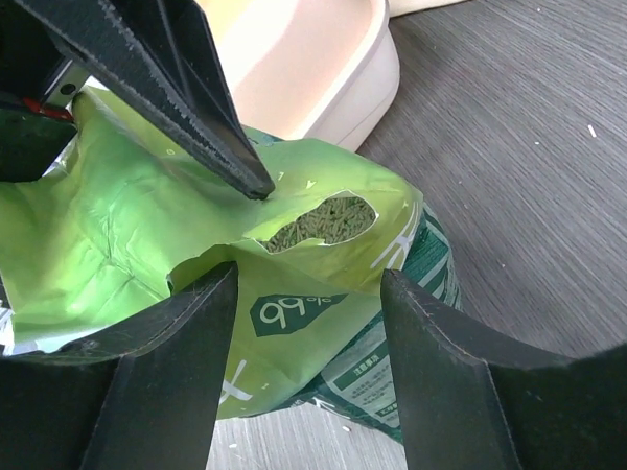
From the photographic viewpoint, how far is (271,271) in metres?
0.132

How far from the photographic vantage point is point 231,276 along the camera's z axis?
13.2 cm

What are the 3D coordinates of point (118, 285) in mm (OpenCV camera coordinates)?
(-59, 15, 123)

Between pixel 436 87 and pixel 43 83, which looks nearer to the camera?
pixel 43 83

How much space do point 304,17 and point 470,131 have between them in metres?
0.157

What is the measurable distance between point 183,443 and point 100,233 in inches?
2.78

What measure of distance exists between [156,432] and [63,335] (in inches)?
2.54

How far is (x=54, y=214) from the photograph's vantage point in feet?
0.478

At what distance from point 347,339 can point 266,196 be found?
0.217 ft

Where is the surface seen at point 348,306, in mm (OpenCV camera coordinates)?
(13, 26, 151)

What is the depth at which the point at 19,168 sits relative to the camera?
163mm

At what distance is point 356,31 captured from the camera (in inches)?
12.59

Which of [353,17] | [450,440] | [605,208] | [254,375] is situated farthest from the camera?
[353,17]

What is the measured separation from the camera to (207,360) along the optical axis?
11.1cm

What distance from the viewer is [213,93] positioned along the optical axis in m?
0.146

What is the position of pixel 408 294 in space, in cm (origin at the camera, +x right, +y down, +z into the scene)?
(2.6, 1.6, 11.3)

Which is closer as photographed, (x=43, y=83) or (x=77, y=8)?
(x=77, y=8)

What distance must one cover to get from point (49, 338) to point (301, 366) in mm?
83

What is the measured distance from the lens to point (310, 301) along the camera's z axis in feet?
0.474

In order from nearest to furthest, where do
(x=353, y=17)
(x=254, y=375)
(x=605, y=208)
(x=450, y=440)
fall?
(x=450, y=440), (x=254, y=375), (x=605, y=208), (x=353, y=17)

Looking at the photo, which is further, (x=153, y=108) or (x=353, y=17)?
(x=353, y=17)

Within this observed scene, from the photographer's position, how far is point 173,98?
0.116 metres

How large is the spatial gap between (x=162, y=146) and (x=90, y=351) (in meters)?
0.093
